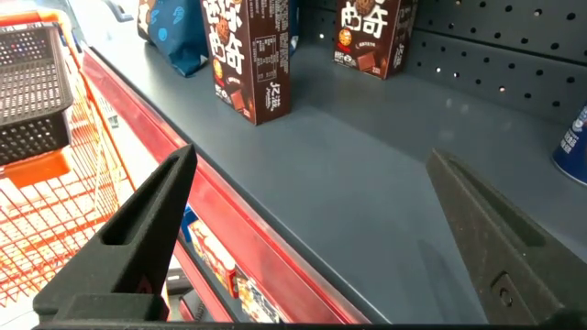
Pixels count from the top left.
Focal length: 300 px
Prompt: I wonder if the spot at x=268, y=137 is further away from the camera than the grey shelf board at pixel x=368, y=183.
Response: yes

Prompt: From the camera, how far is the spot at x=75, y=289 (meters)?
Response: around 0.064 m

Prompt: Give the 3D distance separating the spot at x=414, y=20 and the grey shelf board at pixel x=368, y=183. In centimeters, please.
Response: around 25.5 cm

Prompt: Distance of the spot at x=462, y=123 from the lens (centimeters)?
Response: around 32.4 cm

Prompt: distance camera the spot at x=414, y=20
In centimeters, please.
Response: around 38.4 cm

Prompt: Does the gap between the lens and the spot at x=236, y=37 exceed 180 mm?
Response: yes

